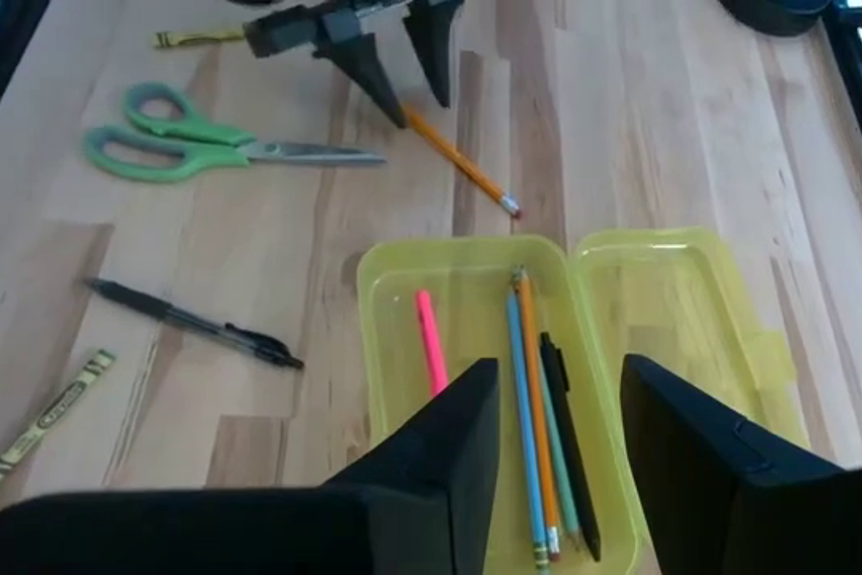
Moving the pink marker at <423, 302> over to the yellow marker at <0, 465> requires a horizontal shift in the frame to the left.
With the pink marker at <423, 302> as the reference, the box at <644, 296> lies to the right in the picture.
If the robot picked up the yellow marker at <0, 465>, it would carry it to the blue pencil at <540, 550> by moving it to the right in the frame.
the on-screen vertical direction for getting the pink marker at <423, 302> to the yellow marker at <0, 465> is down
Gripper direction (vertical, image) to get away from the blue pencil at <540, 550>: up.
